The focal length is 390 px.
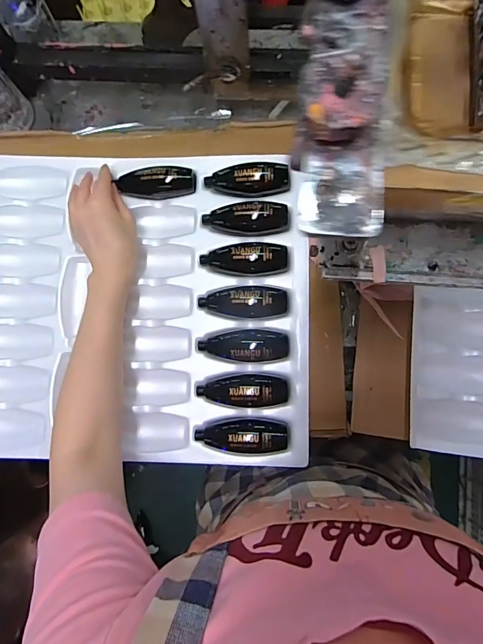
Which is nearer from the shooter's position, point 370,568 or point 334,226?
point 334,226

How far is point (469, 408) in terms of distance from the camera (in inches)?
17.00

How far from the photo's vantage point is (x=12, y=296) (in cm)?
48.6

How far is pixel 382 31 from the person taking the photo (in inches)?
7.02

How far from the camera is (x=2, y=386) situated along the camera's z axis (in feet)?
1.552

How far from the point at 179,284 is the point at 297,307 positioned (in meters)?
0.145

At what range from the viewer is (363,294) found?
0.474 metres

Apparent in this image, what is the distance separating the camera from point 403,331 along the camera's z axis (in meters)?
0.459

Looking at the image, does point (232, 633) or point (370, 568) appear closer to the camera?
point (232, 633)

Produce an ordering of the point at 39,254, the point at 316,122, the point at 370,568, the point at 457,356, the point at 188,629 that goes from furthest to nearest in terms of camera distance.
the point at 39,254 > the point at 457,356 > the point at 370,568 > the point at 188,629 > the point at 316,122

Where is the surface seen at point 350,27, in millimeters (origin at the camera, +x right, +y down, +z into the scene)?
(49, -133, 178)

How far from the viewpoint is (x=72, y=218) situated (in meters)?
0.466

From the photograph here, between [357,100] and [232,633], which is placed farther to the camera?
[232,633]

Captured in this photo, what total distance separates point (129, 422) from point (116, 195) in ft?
0.891

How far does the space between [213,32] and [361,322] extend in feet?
1.172

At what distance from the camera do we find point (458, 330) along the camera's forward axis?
448 millimetres

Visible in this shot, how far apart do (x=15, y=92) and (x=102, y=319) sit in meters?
0.352

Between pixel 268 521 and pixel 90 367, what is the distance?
23.1 cm

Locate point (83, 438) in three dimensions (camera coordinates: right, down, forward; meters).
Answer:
(-0.151, 0.111, 0.378)

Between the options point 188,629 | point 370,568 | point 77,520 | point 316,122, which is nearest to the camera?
point 316,122

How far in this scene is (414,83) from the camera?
0.667ft

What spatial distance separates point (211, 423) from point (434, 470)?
1088 mm

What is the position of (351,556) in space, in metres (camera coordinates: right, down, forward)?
(0.077, 0.164, 0.275)
